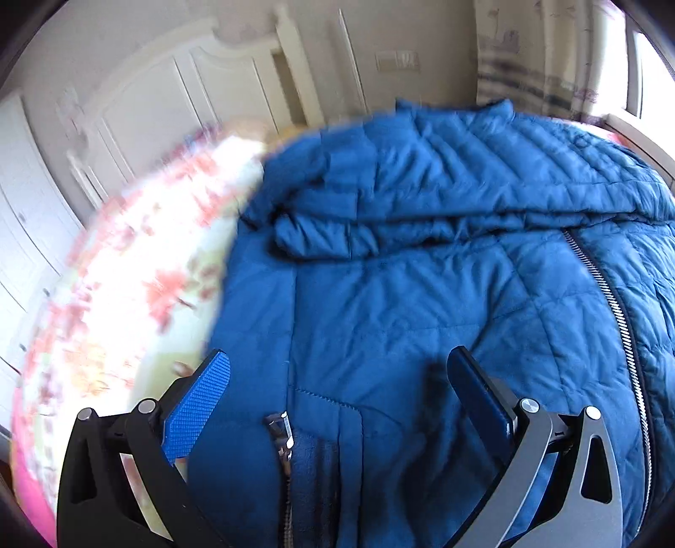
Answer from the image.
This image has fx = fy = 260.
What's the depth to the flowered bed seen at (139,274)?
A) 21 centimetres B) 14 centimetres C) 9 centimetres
A
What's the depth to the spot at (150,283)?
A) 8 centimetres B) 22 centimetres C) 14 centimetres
B
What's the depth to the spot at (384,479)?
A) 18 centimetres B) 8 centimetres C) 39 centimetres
B
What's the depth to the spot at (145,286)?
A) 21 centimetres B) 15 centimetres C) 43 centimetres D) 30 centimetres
A
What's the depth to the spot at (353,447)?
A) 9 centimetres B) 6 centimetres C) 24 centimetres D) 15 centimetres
A
